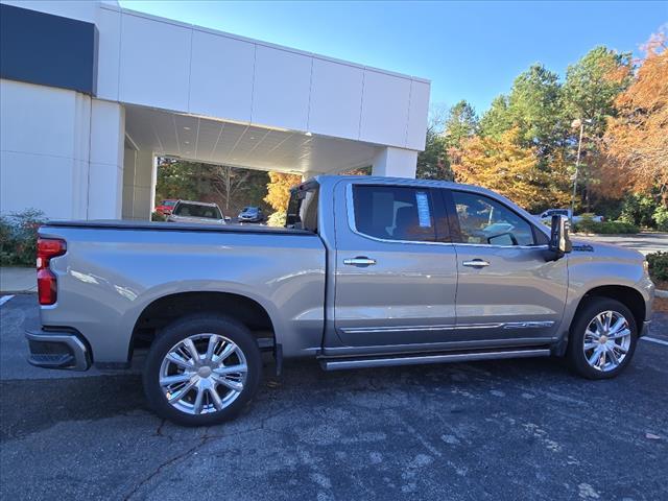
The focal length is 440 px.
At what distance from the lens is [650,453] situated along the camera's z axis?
10.1 ft

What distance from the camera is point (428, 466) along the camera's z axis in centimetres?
282

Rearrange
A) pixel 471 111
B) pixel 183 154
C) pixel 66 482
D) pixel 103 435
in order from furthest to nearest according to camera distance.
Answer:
pixel 471 111, pixel 183 154, pixel 103 435, pixel 66 482

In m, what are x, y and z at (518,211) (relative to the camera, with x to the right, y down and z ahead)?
(1.72, -0.37, 4.11)

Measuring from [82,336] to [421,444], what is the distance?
2.45m

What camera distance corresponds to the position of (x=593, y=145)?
29.5 meters

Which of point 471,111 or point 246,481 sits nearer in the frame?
point 246,481

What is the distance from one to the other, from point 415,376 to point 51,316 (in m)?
3.14

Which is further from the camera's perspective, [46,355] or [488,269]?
[488,269]

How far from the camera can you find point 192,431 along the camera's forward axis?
318 cm

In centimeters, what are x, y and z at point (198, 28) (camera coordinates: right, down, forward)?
(-369, -605, 1198)

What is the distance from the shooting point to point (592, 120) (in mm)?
40844

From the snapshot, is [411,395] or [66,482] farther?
[411,395]

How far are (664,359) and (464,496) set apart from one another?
13.3 feet

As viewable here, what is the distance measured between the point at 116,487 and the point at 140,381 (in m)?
1.65

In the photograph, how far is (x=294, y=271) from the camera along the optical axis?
3.33m

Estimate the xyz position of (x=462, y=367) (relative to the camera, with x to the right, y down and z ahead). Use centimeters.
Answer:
(136, 124, 462)

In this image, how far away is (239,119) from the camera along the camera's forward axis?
13031 mm

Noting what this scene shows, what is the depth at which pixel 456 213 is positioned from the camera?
13.0 ft

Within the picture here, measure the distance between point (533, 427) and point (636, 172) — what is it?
9224mm

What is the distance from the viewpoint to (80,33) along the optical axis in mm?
10492

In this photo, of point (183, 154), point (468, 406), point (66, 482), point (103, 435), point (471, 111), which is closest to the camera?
point (66, 482)

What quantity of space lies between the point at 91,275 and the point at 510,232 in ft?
11.4
